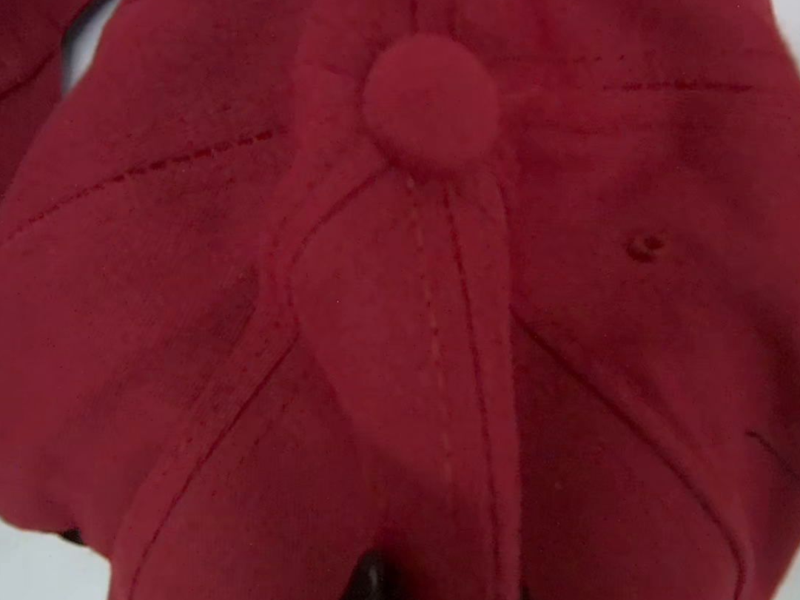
Query: gripper aperture needed for the top button, in mm? Leave out the unit.
Result: 19
Query: If I'm looking through this camera, how far away is the top button, in mm? Leave out the unit.
Result: 73
